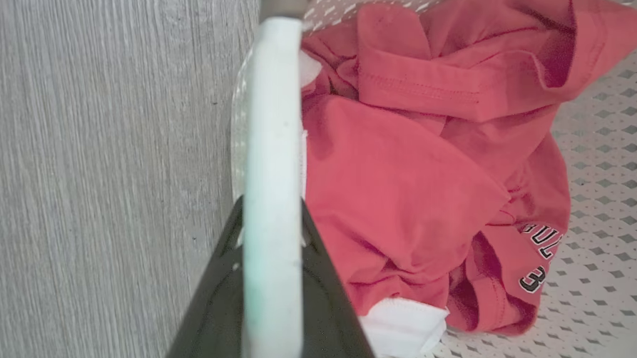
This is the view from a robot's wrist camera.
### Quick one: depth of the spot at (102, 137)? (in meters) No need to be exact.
about 0.20 meters

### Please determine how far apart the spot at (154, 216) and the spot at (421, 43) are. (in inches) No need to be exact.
about 7 inches

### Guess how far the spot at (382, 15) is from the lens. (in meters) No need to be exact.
about 0.18 meters

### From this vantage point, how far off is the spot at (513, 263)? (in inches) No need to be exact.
about 10 inches

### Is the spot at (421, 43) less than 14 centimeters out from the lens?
no

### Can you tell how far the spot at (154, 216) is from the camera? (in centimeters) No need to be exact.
about 22 centimeters

